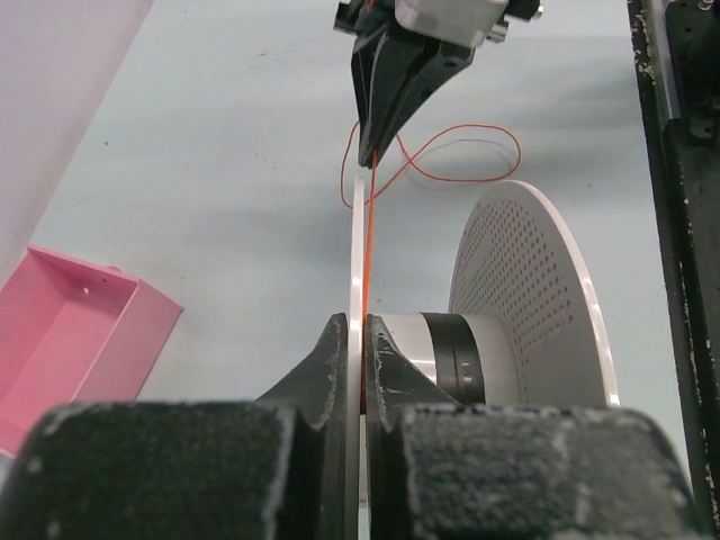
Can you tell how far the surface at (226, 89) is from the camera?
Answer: about 595 mm
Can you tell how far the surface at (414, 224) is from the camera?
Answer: about 449 mm
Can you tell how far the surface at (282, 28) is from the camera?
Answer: about 628 mm
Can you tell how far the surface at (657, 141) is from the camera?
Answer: about 450 mm
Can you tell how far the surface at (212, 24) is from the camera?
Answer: about 665 mm
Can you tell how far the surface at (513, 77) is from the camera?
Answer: about 507 mm
